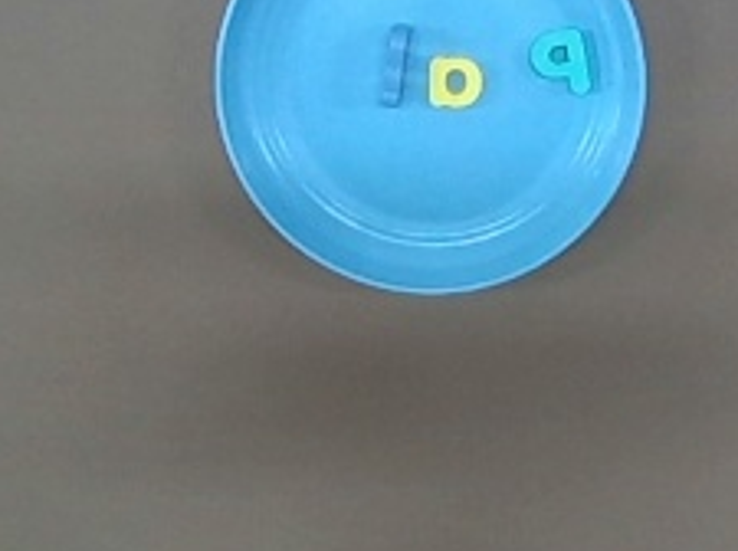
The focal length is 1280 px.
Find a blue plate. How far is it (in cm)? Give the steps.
Position in the image: (431, 57)
Opposite edges: (218, 81), (644, 81)
Span in the image = 644 - 218 = 426 px
Actual span ~ 19.7 cm
Distance = focal length * actual span / span in the image = 1280 * 19.7 / 426 = 59.2 cm
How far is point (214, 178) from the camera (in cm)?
62.1
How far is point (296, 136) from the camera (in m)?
0.607
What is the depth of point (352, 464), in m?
0.651
